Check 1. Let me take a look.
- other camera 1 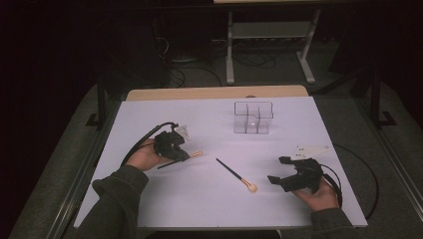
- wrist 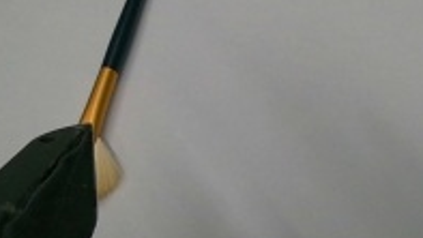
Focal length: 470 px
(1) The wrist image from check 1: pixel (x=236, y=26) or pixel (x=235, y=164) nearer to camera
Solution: pixel (x=235, y=164)
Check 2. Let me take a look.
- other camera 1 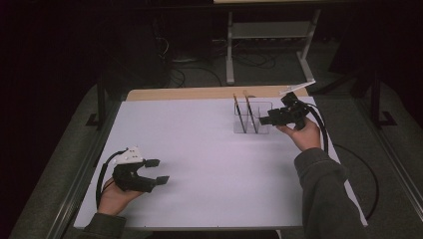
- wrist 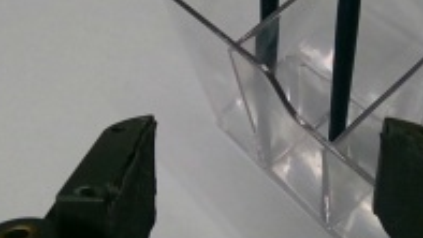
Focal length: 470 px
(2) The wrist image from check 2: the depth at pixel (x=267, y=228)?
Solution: 0.217 meters
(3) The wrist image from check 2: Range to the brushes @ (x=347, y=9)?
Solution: 0.162 meters
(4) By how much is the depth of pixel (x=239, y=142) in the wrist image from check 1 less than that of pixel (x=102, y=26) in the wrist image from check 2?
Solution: 0.144 meters
